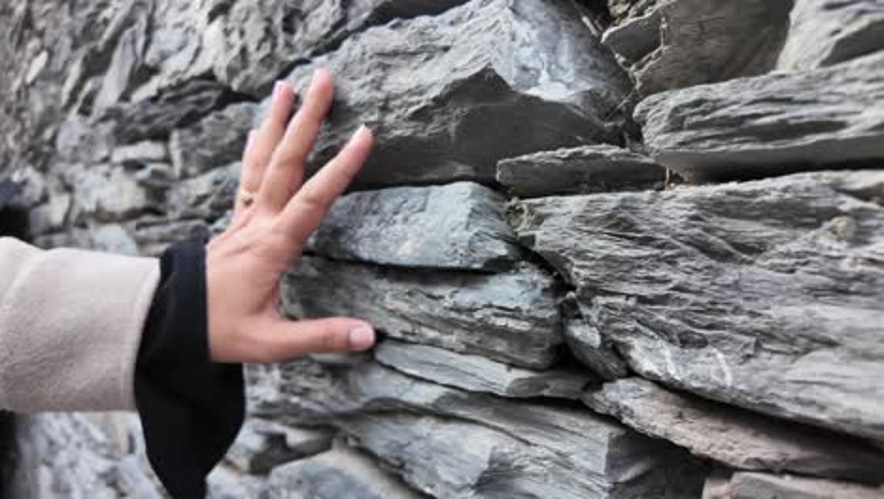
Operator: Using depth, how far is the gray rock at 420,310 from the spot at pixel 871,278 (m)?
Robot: The distance is about 0.277 meters.
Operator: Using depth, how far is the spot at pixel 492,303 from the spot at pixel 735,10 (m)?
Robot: The distance is about 0.207 meters.
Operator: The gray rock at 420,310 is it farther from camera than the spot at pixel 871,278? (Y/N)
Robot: Y.
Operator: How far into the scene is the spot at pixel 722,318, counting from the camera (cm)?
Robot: 49.4 centimeters, roughly.
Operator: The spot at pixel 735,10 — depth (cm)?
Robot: The depth is 49.3 centimeters.
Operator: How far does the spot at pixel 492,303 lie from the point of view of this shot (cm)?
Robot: It's about 57.9 centimeters away.
